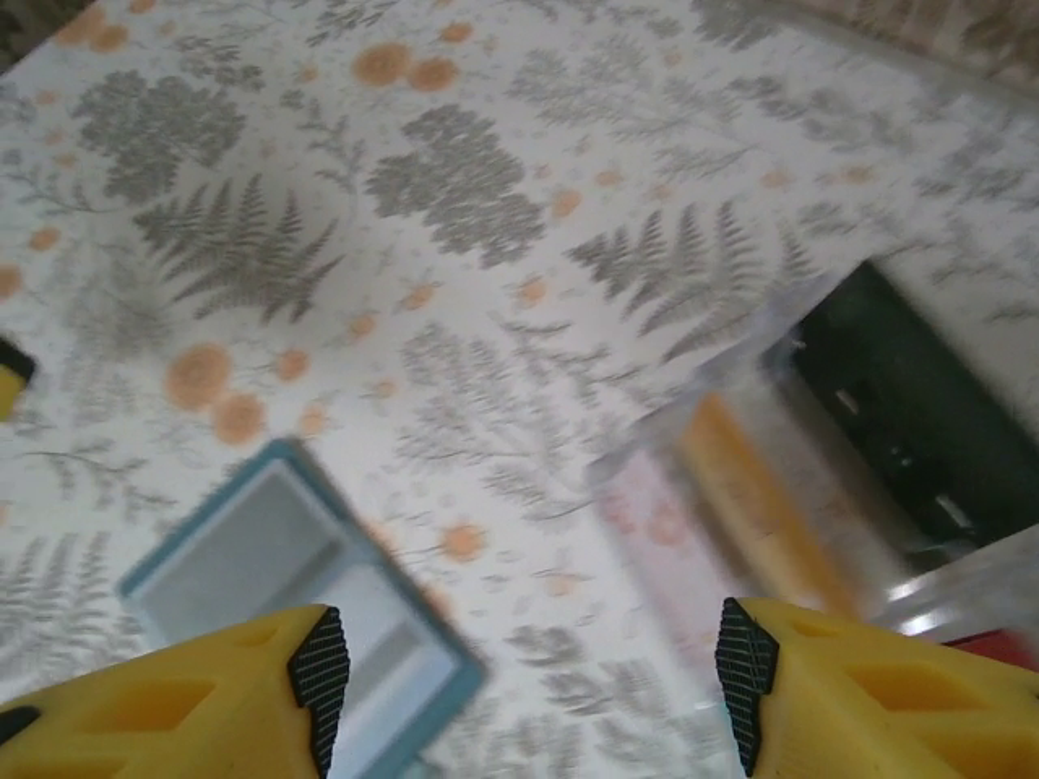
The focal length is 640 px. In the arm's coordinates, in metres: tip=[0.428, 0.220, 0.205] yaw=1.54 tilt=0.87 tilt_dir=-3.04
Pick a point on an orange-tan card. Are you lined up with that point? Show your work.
Orange-tan card: at (755, 487)
Where the gripper would land, going straight down: (600, 658)
Error right in the picture ≈ 0.059 m
Error up in the picture ≈ 0.051 m
Picture right, in the arm's axes = (cos(yaw), sin(yaw)) = (cos(1.54), sin(1.54)) = (0.031, 1.000)
Picture up, in the arm's axes = (-sin(yaw), cos(yaw)) = (-1.000, 0.031)
Move = error right × picture right + error up × picture up = 0.059 × (0.031, 1.000) + 0.051 × (-1.000, 0.031) = (-0.049, 0.061) m
New position = tip + move = (0.428, 0.220) + (-0.049, 0.061) = (0.379, 0.281) m
Length of the move = √((-0.049)² + 0.061²) = 0.078 m
Lined up (within 0.02 m)? 0.078 ≥ 0.02, so no
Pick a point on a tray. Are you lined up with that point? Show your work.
Tray: at (776, 336)
Where the gripper would land, going straight down: (600, 658)
Error right in the picture ≈ 0.071 m
Error up in the picture ≈ 0.098 m
Picture right, in the arm's axes = (cos(yaw), sin(yaw)) = (cos(1.54), sin(1.54)) = (0.031, 1.000)
Picture up, in the arm's axes = (-sin(yaw), cos(yaw)) = (-1.000, 0.031)
Move = error right × picture right + error up × picture up = 0.071 × (0.031, 1.000) + 0.098 × (-1.000, 0.031) = (-0.096, 0.074) m
New position = tip + move = (0.428, 0.220) + (-0.096, 0.074) = (0.332, 0.294) m
Length of the move = √((-0.096)² + 0.074²) = 0.121 m
Lined up (within 0.02 m)? 0.121 ≥ 0.02, so no
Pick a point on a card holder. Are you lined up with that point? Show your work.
Card holder: at (293, 568)
Where the gripper would land, going straight down: (600, 658)
Error right in the picture ≈ -0.136 m
Error up in the picture ≈ 0.040 m
Picture right, in the arm's axes = (cos(yaw), sin(yaw)) = (cos(1.54), sin(1.54)) = (0.031, 1.000)
Picture up, in the arm's axes = (-sin(yaw), cos(yaw)) = (-1.000, 0.031)
Move = error right × picture right + error up × picture up = -0.136 × (0.031, 1.000) + 0.040 × (-1.000, 0.031) = (-0.044, -0.135) m
New position = tip + move = (0.428, 0.220) + (-0.044, -0.135) = (0.384, 0.085) m
Length of the move = √((-0.044)² + (-0.135)²) = 0.142 m
Lined up (within 0.02 m)? 0.142 ≥ 0.02, so no
